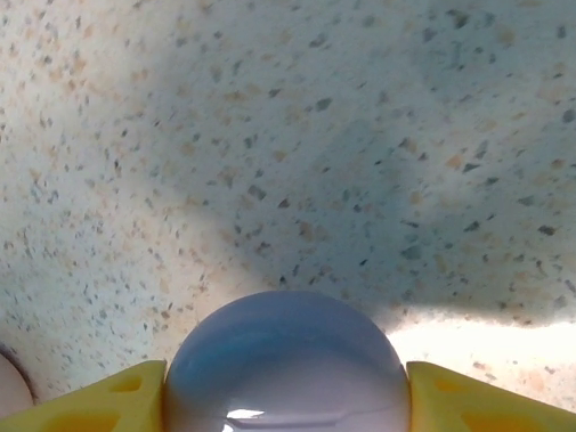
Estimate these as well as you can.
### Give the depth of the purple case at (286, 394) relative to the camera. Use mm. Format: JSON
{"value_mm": 77}

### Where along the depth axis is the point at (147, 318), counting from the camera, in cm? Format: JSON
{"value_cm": 14.8}

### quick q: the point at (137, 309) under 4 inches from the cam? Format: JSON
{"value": false}

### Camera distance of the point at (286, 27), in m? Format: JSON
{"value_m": 0.095}

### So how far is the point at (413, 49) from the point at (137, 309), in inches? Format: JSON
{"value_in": 4.6}

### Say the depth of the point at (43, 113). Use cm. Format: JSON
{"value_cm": 13.1}

